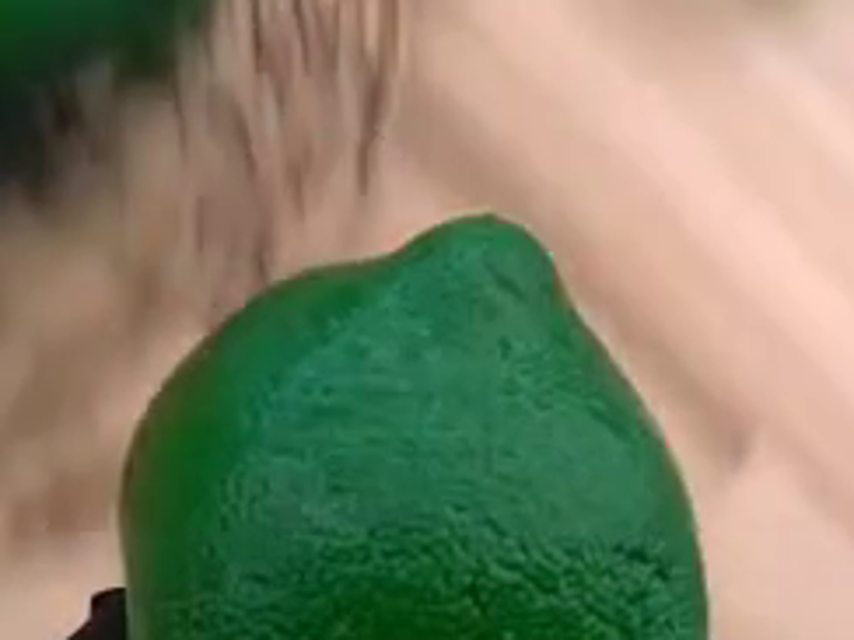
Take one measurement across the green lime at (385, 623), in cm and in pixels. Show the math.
True size ~ 3.9 cm
Endpoints: (127, 636), (704, 609)
Size in pixels = sqrt((704 - 127)**2 + (636 - 609)**2) = 578 px
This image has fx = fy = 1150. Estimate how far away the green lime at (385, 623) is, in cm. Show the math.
Distance = focal length * true size / size in pixels = 1150 * 3.9 / 578 = 7.8 cm
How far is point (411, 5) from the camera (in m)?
0.340
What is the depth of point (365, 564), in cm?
7.3
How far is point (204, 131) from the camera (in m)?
0.312
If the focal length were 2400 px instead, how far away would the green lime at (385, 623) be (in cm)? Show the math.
Distance = focal length * true size / size in pixels = 2400 * 3.9 / 578 = 16.2 cm
